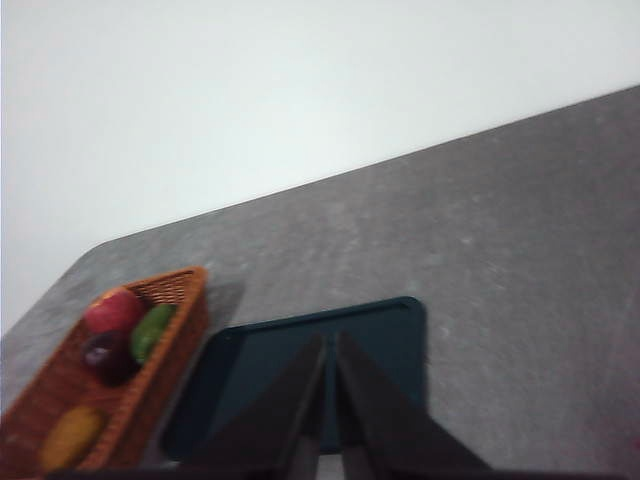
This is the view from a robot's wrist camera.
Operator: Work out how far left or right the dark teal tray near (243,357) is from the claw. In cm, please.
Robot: 9.5 cm left
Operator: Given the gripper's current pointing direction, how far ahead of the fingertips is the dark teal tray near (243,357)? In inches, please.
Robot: 12.5 in
